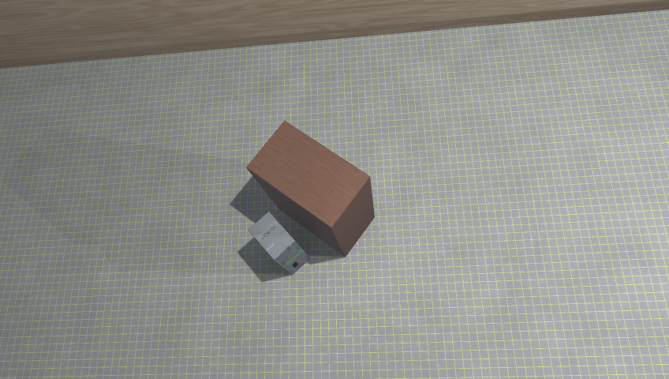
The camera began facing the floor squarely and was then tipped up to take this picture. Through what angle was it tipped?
20°
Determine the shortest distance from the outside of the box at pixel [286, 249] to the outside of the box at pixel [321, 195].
2.0 centimeters
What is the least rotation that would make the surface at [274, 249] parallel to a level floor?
0°
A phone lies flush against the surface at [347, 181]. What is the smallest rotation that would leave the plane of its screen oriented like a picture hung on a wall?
90°
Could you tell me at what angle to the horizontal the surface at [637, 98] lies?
0°
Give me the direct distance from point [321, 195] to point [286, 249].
8.9 centimeters
